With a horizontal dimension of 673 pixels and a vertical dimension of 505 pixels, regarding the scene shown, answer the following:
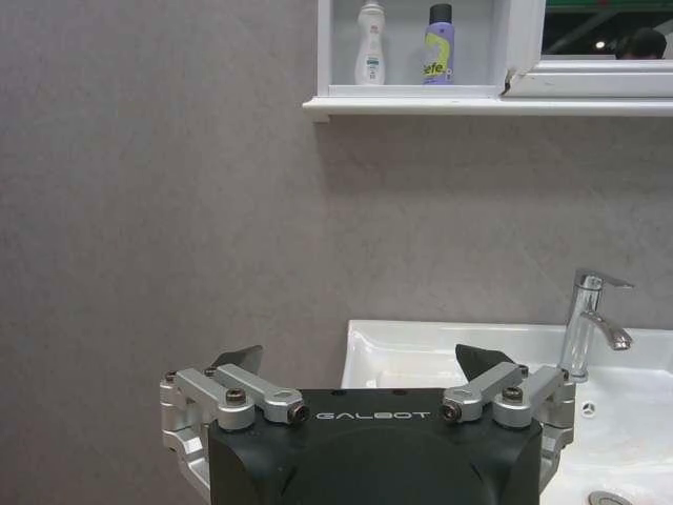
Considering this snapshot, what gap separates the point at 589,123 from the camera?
710mm

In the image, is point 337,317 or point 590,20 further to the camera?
point 337,317

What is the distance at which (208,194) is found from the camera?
782mm

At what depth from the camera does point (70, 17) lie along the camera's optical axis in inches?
29.02

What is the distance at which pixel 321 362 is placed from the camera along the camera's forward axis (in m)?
0.83

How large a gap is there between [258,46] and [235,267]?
15.92 inches

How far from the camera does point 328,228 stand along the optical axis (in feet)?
2.55

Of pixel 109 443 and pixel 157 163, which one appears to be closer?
pixel 157 163

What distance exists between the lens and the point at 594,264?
2.469 feet

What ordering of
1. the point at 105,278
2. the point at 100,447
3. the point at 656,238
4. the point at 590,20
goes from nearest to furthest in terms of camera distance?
1. the point at 590,20
2. the point at 656,238
3. the point at 105,278
4. the point at 100,447

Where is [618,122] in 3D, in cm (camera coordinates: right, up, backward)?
(48.4, 23.5, -70.7)

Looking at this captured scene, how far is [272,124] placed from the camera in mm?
748

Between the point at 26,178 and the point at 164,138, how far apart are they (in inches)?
11.62

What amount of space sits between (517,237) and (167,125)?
2.222ft

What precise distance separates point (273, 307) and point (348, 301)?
148 millimetres

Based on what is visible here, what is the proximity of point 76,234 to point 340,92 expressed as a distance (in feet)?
1.94

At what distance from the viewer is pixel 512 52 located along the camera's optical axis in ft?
1.95

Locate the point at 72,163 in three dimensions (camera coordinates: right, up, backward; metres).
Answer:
(-0.512, 0.183, -0.789)

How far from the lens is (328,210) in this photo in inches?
30.35

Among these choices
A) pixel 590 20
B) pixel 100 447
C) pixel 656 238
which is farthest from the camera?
pixel 100 447

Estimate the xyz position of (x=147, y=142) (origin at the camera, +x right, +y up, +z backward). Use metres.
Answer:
(-0.357, 0.217, -0.770)

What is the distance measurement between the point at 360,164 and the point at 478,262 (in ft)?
0.94
